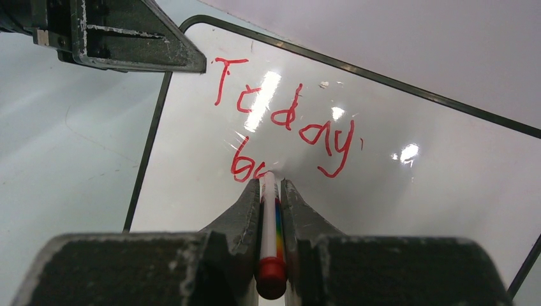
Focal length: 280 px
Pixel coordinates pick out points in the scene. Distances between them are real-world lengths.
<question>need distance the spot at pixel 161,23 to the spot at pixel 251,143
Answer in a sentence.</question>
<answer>The Euclidean distance from the spot at pixel 161,23 to the spot at pixel 251,143 measures 4.2 in.</answer>
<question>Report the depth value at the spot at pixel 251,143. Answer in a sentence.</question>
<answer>Relative to the camera, the spot at pixel 251,143 sits at a depth of 8.2 in.</answer>
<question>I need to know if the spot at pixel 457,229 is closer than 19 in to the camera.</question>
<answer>yes</answer>
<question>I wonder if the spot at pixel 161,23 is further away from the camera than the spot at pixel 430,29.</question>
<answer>no</answer>
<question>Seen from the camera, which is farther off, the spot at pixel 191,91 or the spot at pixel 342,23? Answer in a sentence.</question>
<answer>Of the spot at pixel 191,91 and the spot at pixel 342,23, the more distant from the viewpoint is the spot at pixel 342,23.</answer>
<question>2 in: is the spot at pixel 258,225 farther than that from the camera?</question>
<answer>yes</answer>
